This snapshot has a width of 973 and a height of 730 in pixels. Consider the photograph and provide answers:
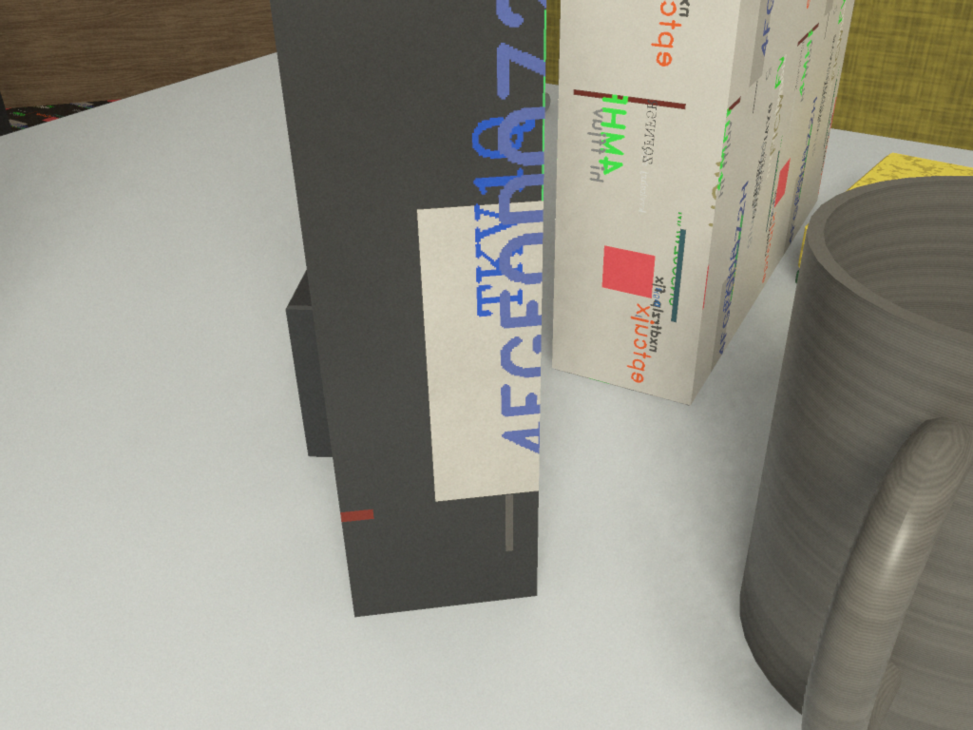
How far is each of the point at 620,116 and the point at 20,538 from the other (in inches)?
7.97

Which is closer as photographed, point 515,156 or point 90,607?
point 515,156

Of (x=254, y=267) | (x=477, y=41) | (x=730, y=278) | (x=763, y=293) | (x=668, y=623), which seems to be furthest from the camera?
(x=254, y=267)

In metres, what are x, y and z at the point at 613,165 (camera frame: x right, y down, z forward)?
(0.037, -0.058, 0.267)

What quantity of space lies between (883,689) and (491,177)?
12.0 cm

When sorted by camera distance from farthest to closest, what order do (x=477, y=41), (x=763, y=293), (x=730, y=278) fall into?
(x=763, y=293) > (x=730, y=278) > (x=477, y=41)

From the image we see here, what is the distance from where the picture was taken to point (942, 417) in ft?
0.478

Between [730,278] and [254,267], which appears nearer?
[730,278]

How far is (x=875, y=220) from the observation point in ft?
0.639

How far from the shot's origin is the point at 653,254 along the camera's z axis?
274 millimetres

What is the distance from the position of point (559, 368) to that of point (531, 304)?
13.3cm

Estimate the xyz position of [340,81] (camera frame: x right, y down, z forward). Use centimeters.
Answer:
(-2.5, -4.8, 15.4)

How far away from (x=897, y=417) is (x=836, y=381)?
13 mm

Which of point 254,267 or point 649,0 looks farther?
point 254,267

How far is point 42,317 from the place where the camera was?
0.353 m

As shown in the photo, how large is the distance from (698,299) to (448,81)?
0.460 feet

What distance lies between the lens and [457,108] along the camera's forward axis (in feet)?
0.523

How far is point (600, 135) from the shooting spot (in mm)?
264

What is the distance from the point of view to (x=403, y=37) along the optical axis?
0.498 feet

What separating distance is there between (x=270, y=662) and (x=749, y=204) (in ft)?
0.661

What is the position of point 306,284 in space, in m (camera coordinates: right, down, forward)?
(-0.051, -0.023, 0.259)

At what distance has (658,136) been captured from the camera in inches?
10.07

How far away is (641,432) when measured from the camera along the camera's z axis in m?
0.284
